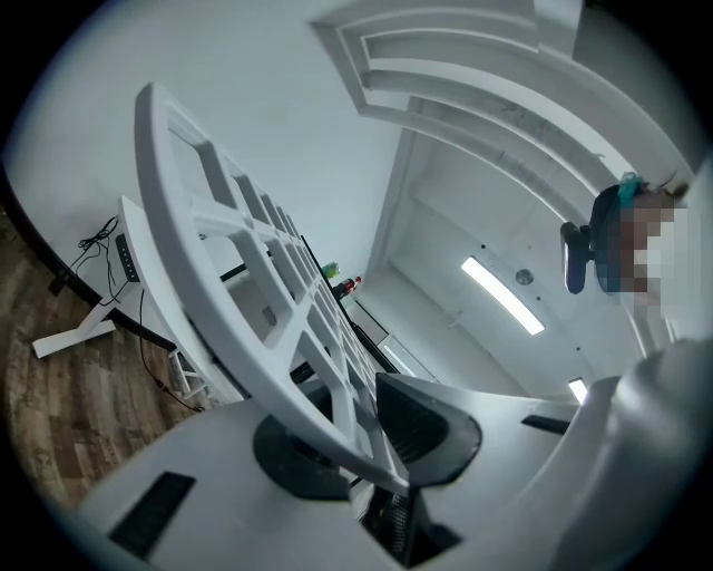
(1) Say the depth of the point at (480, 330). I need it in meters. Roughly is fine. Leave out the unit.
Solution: 2.1
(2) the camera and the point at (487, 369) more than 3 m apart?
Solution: nope
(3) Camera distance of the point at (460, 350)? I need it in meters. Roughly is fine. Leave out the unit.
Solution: 2.1
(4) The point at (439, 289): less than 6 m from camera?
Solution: yep
